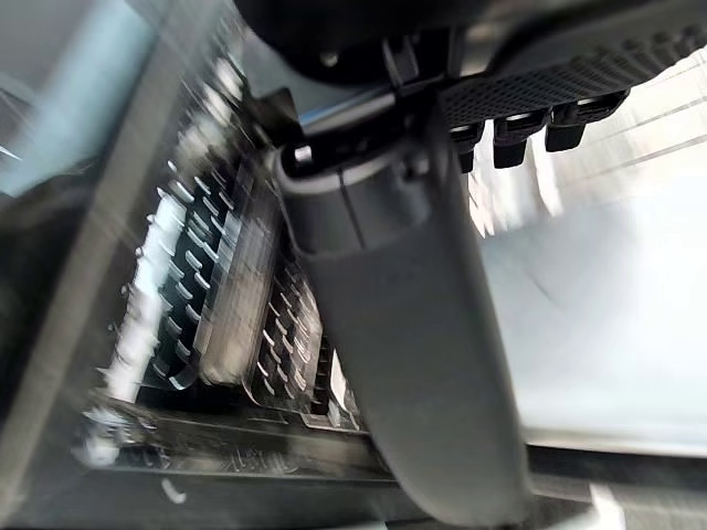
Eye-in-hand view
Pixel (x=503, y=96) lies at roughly 6.3 cm from the camera.
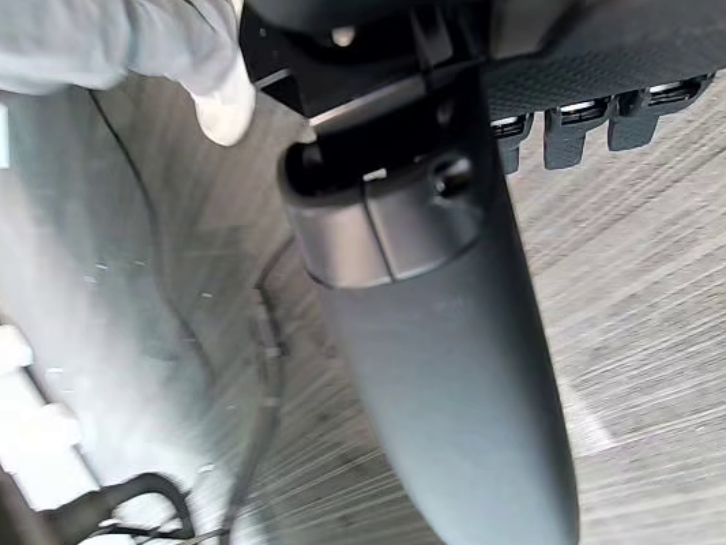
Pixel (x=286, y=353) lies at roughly 85.1 cm from the camera.
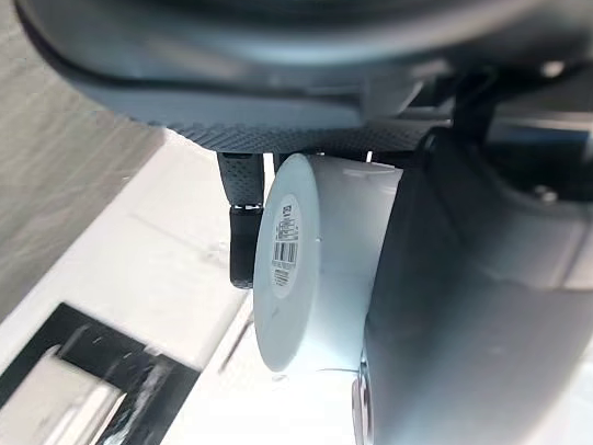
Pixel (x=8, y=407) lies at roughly 81.7 cm from the camera.
